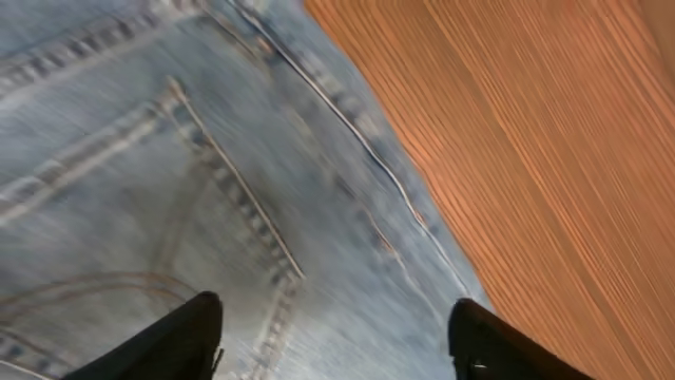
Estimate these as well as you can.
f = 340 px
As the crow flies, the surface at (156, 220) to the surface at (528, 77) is 26.6 cm.
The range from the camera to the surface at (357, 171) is 21.7 cm.
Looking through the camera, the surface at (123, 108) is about 17.2 cm away.
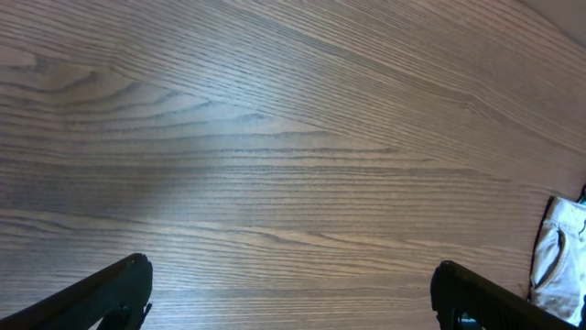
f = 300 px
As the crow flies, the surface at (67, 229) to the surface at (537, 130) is 68.3 cm.
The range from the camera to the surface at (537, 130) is 51.4 cm.
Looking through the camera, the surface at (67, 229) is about 25.4 cm away.
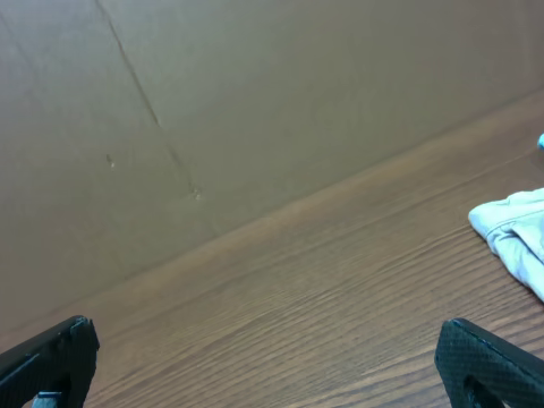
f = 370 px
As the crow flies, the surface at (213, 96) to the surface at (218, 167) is 11.5 cm.
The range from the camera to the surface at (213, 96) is 58.4 cm.
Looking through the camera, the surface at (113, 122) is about 58.2 cm away.
